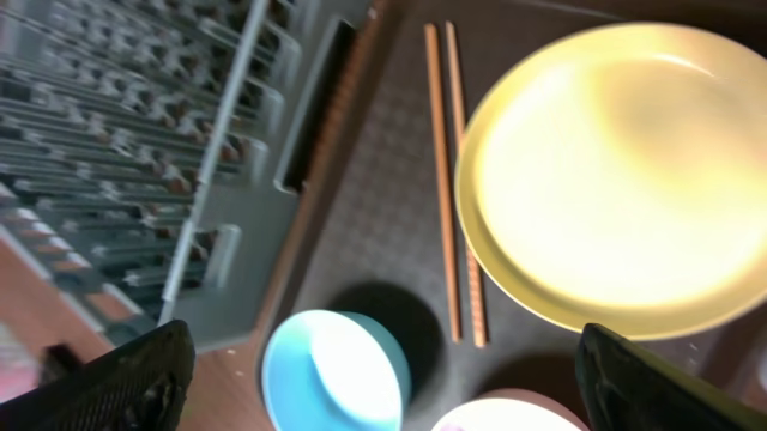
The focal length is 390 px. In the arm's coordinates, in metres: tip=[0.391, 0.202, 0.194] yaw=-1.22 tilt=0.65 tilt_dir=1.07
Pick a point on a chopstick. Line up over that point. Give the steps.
Chopstick: at (457, 91)
Going straight down, the gripper lands at: (504, 278)
Error right in the image ≈ -0.033 m
Error up in the image ≈ 0.134 m
Image right, in the arm's axes = (cos(yaw), sin(yaw)) = (cos(-1.22), sin(-1.22)) = (0.344, -0.939)
Image up, in the arm's axes = (-sin(yaw), cos(yaw)) = (0.939, 0.344)
Move = error right * image right + error up * image up = -0.033 * (0.344, -0.939) + 0.134 * (0.939, 0.344) = (0.114, 0.077) m
Goal = tip + move = (0.391, 0.202) + (0.114, 0.077) = (0.505, 0.279) m
Distance to move = sqrt(0.114^2 + 0.077^2) = 0.138 m
Lined up before the move (within 0.02 m)? 0.138 >= 0.02, so no
